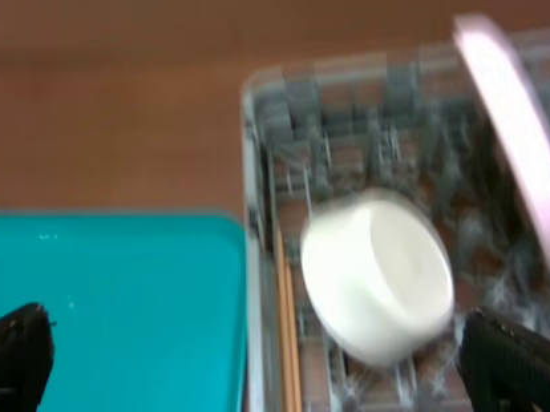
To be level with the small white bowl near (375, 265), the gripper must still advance 152 mm.
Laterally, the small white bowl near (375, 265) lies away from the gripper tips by 75 mm to the right.
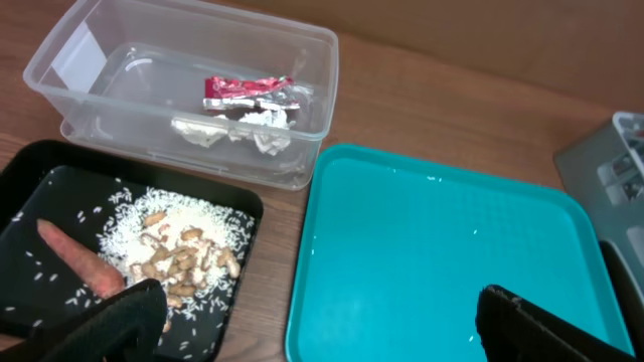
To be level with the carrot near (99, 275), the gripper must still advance 166 mm.
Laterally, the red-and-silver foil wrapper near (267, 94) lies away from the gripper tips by 76 mm to the left.
